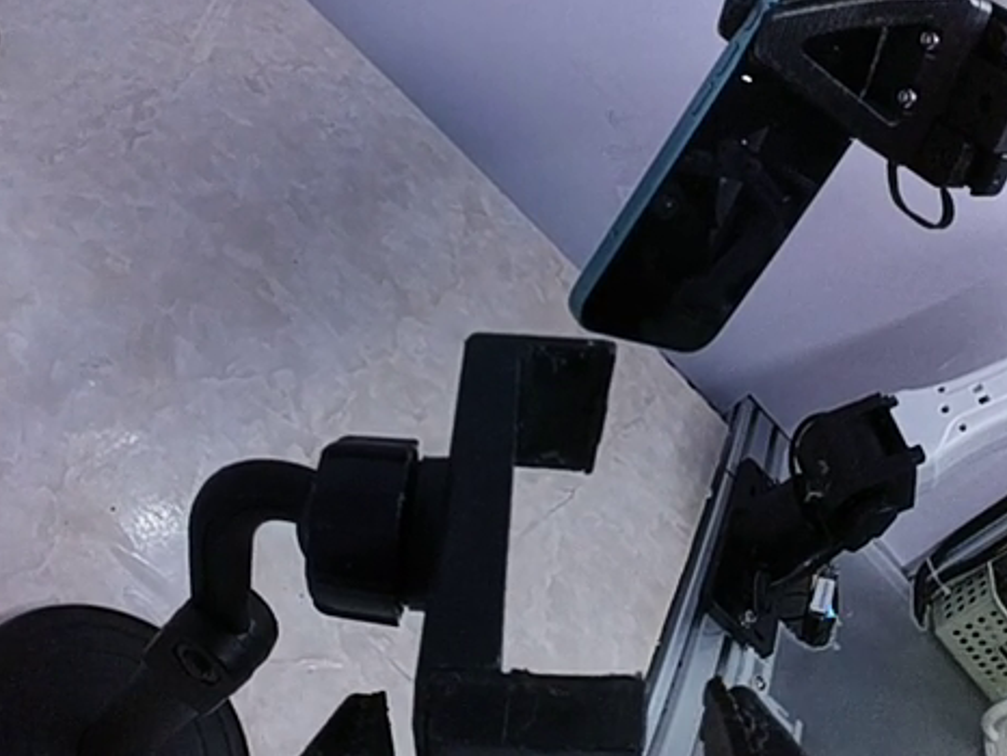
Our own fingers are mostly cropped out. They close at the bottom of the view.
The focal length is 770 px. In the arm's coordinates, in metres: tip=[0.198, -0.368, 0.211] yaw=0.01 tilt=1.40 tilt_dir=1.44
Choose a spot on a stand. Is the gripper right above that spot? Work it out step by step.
Stand: at (368, 530)
Going straight down, the gripper lands: below the image
Offset right in the image ≈ -0.032 m
Offset up in the image ≈ 0.016 m
Image right, in the arm's axes = (cos(yaw), sin(yaw)) = (cos(0.01), sin(0.01)) = (1.000, 0.010)
Image up, in the arm's axes = (-sin(yaw), cos(yaw)) = (-0.010, 1.000)
Move = offset right × image right + offset up × image up = -0.032 × (1.000, 0.010) + 0.016 × (-0.010, 1.000) = (-0.032, 0.016) m
New position = tip + move = (0.198, -0.368) + (-0.032, 0.016) = (0.166, -0.352) m
Length of the move = √((-0.032)² + 0.016²) = 0.036 m
Lined up (within 0.02 m)? 0.036 ≥ 0.02, so no
